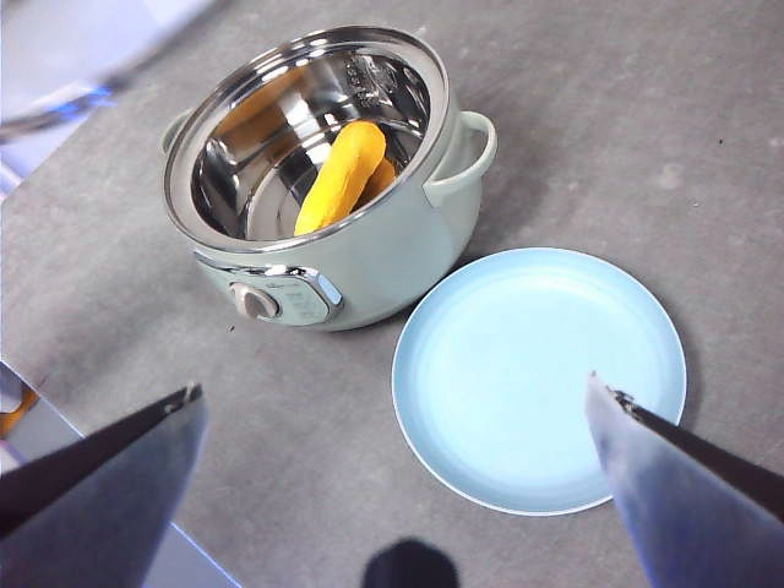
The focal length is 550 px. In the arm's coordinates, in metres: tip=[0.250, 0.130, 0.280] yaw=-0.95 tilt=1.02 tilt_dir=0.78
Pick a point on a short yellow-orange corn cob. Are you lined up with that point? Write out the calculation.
Short yellow-orange corn cob: at (341, 179)
Where the gripper would land, going straight down: (507, 582)
Error right in the picture ≈ -0.097 m
Error up in the picture ≈ 0.291 m
Picture right, in the arm's axes = (cos(yaw), sin(yaw)) = (cos(-0.95), sin(-0.95)) = (0.582, -0.813)
Picture up, in the arm's axes = (-sin(yaw), cos(yaw)) = (0.813, 0.582)
Move = error right × picture right + error up × picture up = -0.097 × (0.582, -0.813) + 0.291 × (0.813, 0.582) = (0.180, 0.248) m
Target = tip + move = (0.250, 0.130) + (0.180, 0.248) = (0.430, 0.378) m
Distance to move = √(0.180² + 0.248²) = 0.306 m
Lined up (within 0.02 m)? 0.306 ≥ 0.02, so no
